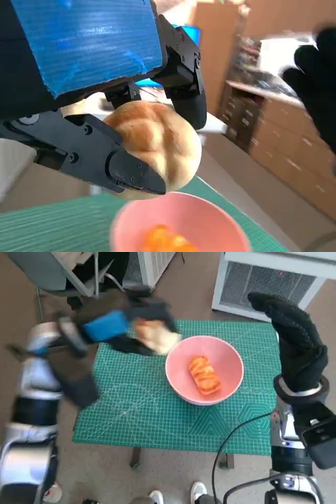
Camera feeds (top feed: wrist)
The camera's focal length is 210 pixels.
d(the bun near (x=158, y=146), pixel (x=147, y=151)) = 0.3 inches
pixel (x=149, y=144) distance from lens = 5.4 inches
camera range to the bun near (x=158, y=146) = 5.5 inches
viewer distance to pixel (x=215, y=198) = 21.8 inches
depth reading for pixel (x=172, y=183) = 5.8 inches
distance between pixel (x=174, y=151) and pixel (x=131, y=132) = 1.3 inches
Euclidean pixel (x=124, y=239)–pixel (x=215, y=198) = 12.3 inches
closer: pixel (x=147, y=151) or pixel (x=124, y=239) = pixel (x=147, y=151)
